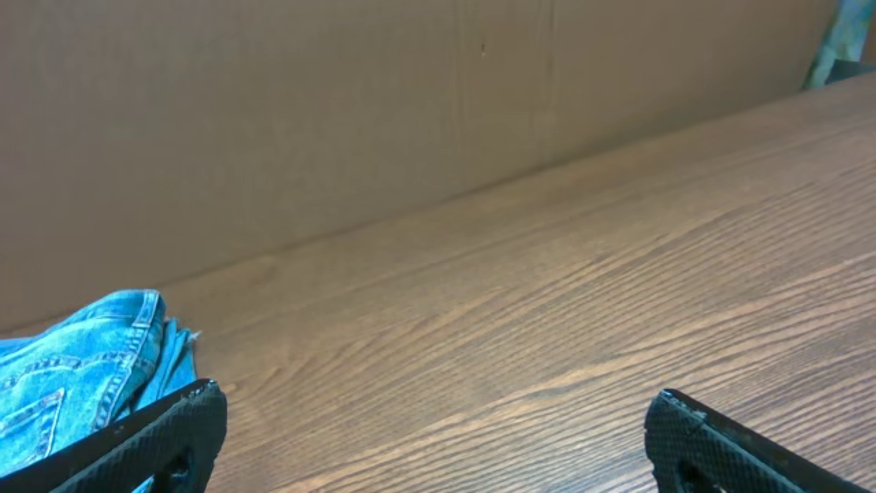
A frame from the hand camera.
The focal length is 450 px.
The gripper stays where it is. In which sideways direction in the picture should the welt pocket seen at (29, 423) be moved to line up with it?
=> Right.
Left or right: in which direction does the denim seen at (99, 367) need to move to be horizontally centred, with the camera kept still?
=> Right.
gripper needs to close in on the welt pocket seen at (29, 423) — up or down in the frame?
=> Down.
